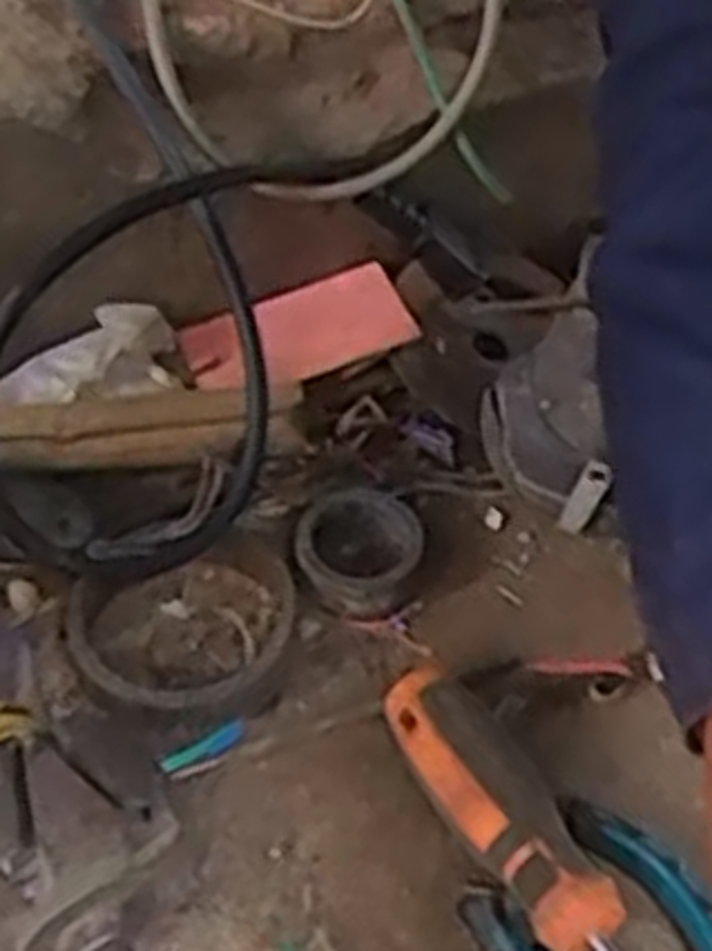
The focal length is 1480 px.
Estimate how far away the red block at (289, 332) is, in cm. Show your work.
Opposite edges: (191, 373), (402, 298)
True span ~ 9.2 cm
Apparent span = sqrt((402 - 191)**2 + (373 - 298)**2) = 224 px
Depth = focal length * true span / apparent span = 1480 * 9.2 / 224 = 60.8 cm
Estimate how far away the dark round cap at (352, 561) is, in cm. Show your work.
Opposite edges: (359, 486), (360, 620)
True span ~ 4.9 cm
Apparent span = sqrt((360 - 359)**2 + (620 - 486)**2) = 134 px
Depth = focal length * true span / apparent span = 1480 * 4.9 / 134 = 54.1 cm
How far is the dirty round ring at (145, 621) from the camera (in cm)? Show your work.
Opposite edges: (64, 622), (297, 622)
True span ~ 8.2 cm
Apparent span = 297 - 64 = 233 px
Depth = focal length * true span / apparent span = 1480 * 8.2 / 233 = 52.1 cm
